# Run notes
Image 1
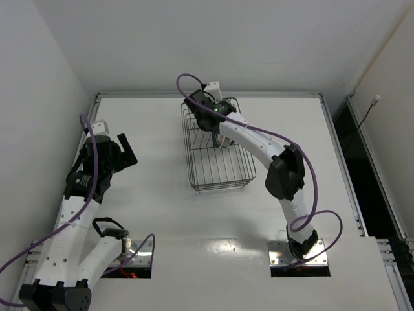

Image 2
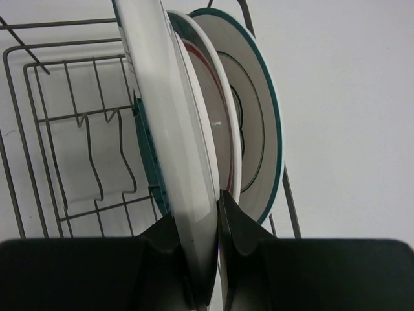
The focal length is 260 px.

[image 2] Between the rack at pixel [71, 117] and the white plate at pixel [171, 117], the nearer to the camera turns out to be the white plate.
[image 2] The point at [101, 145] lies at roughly 12.0 inches from the camera.
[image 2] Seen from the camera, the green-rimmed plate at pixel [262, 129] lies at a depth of 6.8 inches.
